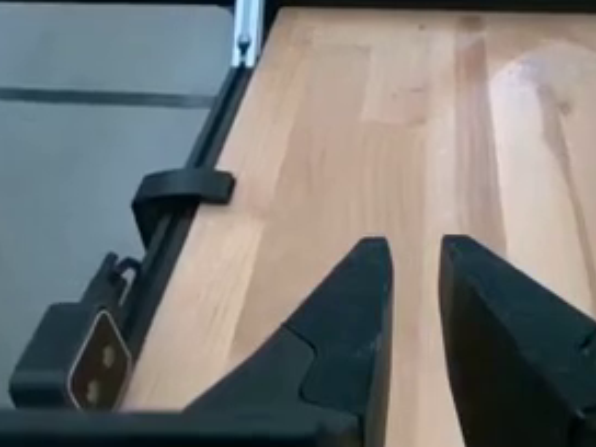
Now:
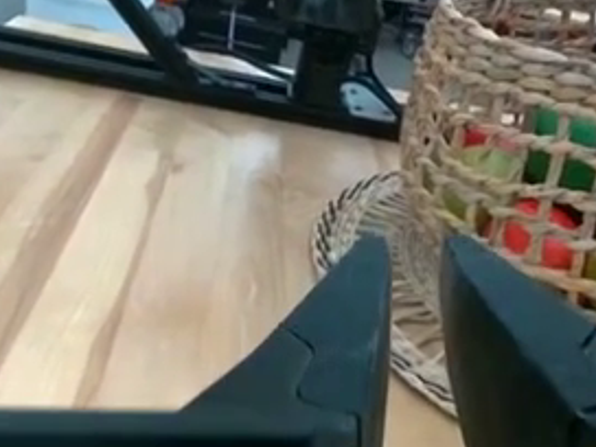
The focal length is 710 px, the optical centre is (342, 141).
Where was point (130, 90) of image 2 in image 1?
[466, 10]
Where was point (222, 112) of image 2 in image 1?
[570, 18]
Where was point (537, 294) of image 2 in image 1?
on the gripper
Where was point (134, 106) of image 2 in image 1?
[478, 29]
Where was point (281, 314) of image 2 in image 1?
out of view
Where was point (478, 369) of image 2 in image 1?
on the gripper
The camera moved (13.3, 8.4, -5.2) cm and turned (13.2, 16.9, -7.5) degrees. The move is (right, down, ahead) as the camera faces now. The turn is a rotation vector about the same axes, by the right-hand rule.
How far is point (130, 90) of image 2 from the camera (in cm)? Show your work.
In image 1: (466, 10)
Lens distortion: small
Corrected for the turn = (466, 10) rotated by (-13.2, -16.9, 7.5) degrees = (259, 179)
Disparity in x = 259 − 130 = 129 px
Pixels from centre = 259 − 342 = -83 px
Depth = (focal length × move right − pixels from centre × move ahead) / disparity = (710 × 13.3 − (-83) × (-5.2)) / 129 = (9443 − 431.6) / 129 = 9011.4 / 129 = 69.9 cm
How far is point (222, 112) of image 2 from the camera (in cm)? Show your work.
In image 1: (570, 18)
Lens distortion: small
Corrected for the turn = (570, 18) rotated by (-13.2, -16.9, 7.5) degrees = (355, 201)
Disparity in x = 355 − 222 = 133 px
Pixels from centre = 355 − 342 = 13 px
Depth = (focal length × move right − pixels from centre × move ahead) / disparity = (710 × 13.3 − 13 × (-5.2)) / 133 = (9443 − (-67.6)) / 133 = 9510.6 / 133 = 71.5 cm
